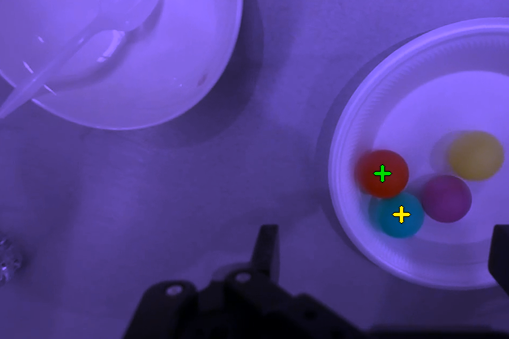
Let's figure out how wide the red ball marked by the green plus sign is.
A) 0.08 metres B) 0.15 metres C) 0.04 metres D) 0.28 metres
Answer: C)
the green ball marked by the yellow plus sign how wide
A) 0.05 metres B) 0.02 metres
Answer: A)
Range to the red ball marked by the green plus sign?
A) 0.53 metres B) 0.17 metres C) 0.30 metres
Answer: C)
